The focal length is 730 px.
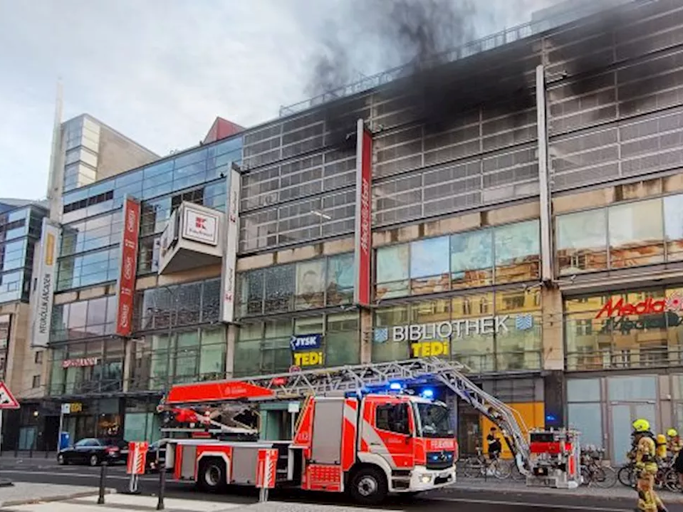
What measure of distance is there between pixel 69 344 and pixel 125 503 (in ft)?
115

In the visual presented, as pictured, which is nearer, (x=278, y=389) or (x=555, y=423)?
(x=278, y=389)

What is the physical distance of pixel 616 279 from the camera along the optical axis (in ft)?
84.5

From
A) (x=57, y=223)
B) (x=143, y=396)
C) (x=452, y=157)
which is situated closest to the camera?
(x=452, y=157)

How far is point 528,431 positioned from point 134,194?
102ft

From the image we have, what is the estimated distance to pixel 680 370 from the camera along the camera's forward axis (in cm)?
2459

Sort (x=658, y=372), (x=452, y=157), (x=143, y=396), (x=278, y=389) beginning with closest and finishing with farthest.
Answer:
1. (x=278, y=389)
2. (x=658, y=372)
3. (x=452, y=157)
4. (x=143, y=396)

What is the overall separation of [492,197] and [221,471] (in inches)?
666

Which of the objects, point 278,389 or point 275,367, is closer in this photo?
point 278,389

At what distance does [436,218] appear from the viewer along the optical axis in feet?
102

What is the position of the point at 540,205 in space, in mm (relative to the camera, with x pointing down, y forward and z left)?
(-1932, 27981, -7586)

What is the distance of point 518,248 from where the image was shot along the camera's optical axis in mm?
28369

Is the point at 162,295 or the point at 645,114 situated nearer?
the point at 645,114

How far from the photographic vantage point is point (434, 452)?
15523 millimetres

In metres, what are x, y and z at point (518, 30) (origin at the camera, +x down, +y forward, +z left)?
(-9.34, 30.27, -7.33)

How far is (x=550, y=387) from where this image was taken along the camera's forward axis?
26.6 meters

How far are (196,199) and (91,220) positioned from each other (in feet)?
35.9

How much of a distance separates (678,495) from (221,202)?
27292 mm

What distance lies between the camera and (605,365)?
2598cm

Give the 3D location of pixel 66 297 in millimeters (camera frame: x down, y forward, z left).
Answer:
(2747, 47899, 18282)

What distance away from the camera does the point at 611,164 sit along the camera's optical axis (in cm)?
2704

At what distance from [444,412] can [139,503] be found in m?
6.88

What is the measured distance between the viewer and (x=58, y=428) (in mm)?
46741
